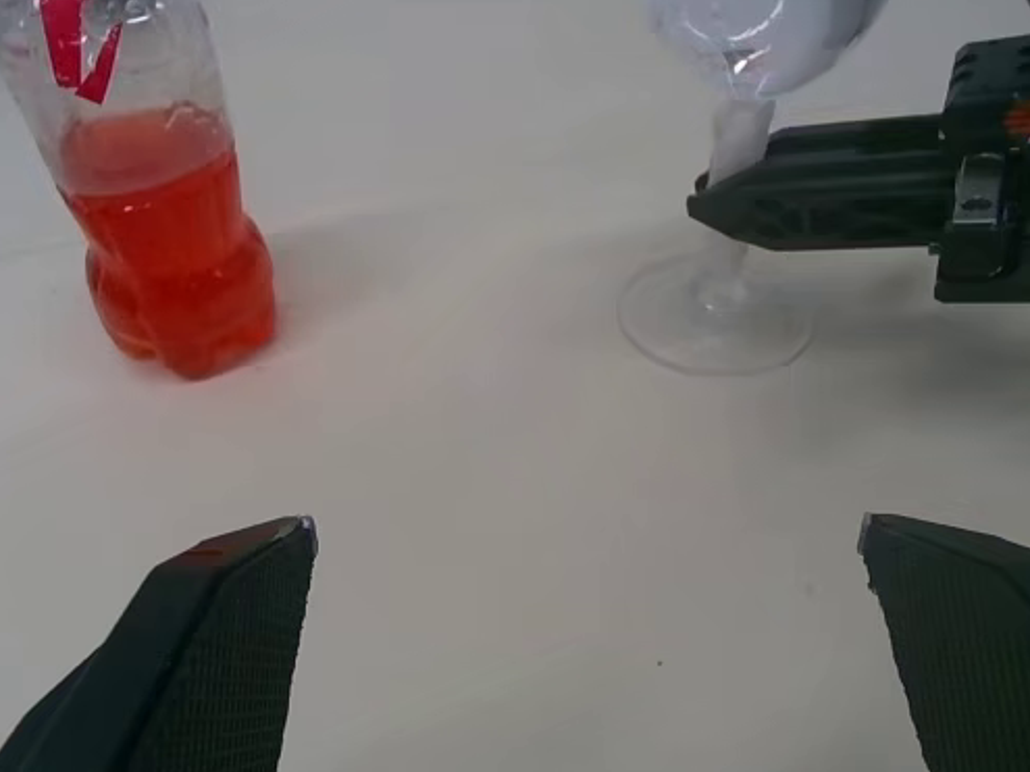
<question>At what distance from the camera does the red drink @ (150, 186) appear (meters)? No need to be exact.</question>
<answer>0.23 meters</answer>
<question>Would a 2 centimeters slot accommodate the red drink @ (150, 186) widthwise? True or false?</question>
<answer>false</answer>
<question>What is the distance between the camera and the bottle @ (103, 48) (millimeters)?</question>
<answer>210 millimeters</answer>
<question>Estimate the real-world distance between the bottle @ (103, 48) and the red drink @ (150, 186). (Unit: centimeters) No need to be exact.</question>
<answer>4 centimeters</answer>
